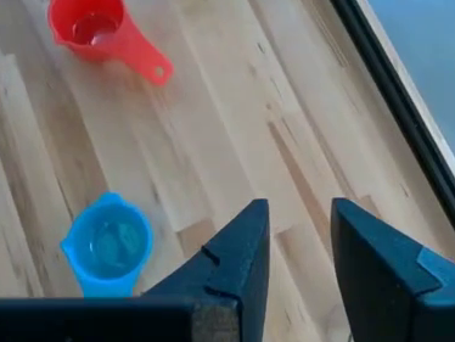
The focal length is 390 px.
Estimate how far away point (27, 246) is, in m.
0.380
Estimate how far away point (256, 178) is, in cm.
42.4
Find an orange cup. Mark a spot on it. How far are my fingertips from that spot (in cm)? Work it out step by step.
Where the fingertips would meet: pixel (303, 214), depth ≈ 10.9 cm
Orange cup: pixel (93, 26), depth ≈ 44.1 cm
Forward = object depth - fingertip depth = 44.1 - 10.9 = 33.2 cm
Right of the fingertips ≈ -20.6 cm
Down from the fingertips ≈ -15.5 cm
Straight-line distance = sqrt(forward^2 + right^2 + down^2) = sqrt(33.2^2 + (-20.6)^2 + (-15.5)^2) = 42.0 cm
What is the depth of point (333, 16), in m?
0.487
